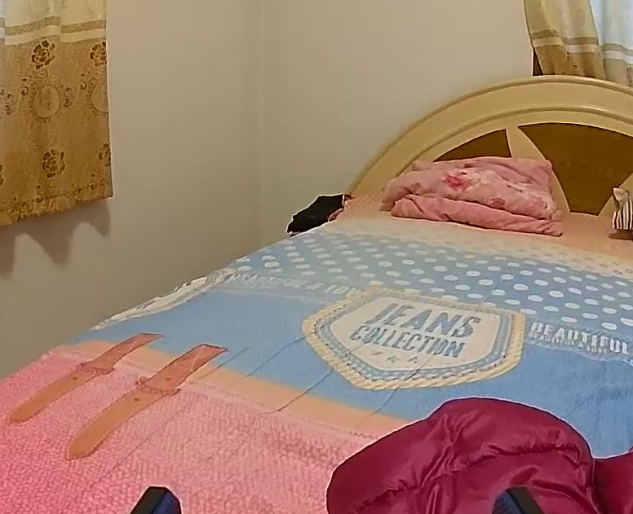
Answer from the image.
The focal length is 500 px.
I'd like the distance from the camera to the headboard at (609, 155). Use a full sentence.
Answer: The camera depth at the headboard at (609, 155) is 1.62 meters.
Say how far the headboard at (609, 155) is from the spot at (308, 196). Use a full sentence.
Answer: The segment joining the headboard at (609, 155) and the spot at (308, 196) has a length of 1.31 meters.
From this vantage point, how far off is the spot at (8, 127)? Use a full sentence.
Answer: Seen from the camera, the spot at (8, 127) lies at a depth of 1.19 meters.
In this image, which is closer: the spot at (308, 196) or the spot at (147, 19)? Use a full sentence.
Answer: Of the spot at (308, 196) and the spot at (147, 19), the one in front from the camera's view is the spot at (147, 19).
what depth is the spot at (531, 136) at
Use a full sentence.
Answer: The photo places the spot at (531, 136) at a depth of 1.76 meters.
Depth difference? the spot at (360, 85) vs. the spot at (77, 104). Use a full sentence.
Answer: Compared with the spot at (77, 104), the spot at (360, 85) is farther from the lens by 0.70 meters.
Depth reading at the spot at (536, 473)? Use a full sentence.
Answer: The distance between the lens and the spot at (536, 473) is 0.28 meters.
